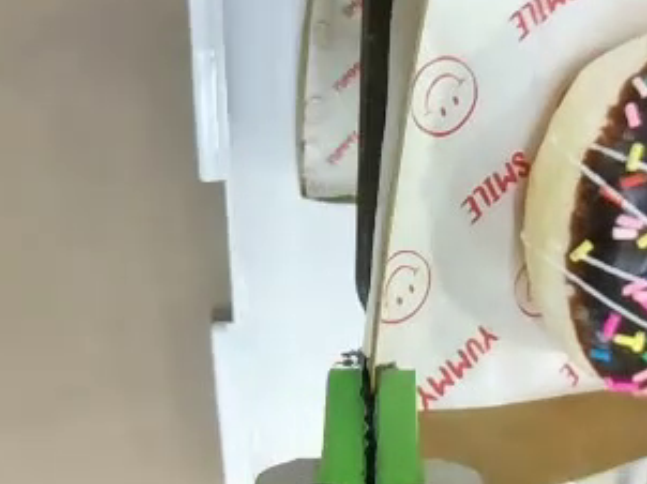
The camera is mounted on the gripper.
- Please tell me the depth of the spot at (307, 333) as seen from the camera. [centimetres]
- 52.8 cm.
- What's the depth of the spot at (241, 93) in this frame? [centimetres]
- 45.5 cm.
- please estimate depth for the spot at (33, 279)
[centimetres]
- 49.4 cm.
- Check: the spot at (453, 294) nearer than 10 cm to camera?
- No.
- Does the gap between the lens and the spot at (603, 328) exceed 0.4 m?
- No.
